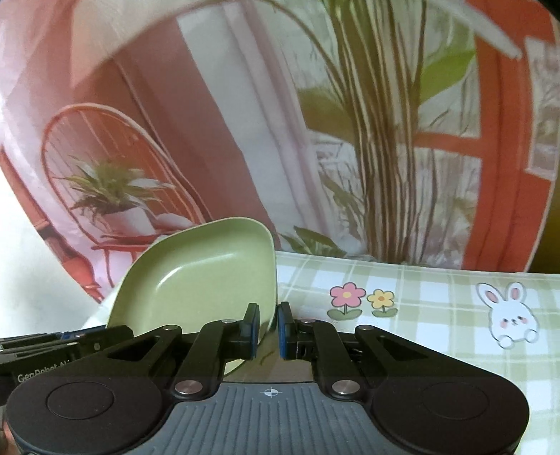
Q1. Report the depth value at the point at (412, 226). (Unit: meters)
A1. 0.314m

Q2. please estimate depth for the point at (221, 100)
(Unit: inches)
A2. 10.9in

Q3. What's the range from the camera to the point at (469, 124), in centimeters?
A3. 20.1cm

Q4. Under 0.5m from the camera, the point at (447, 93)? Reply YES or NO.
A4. YES

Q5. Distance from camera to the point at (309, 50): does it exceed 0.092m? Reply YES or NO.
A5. YES

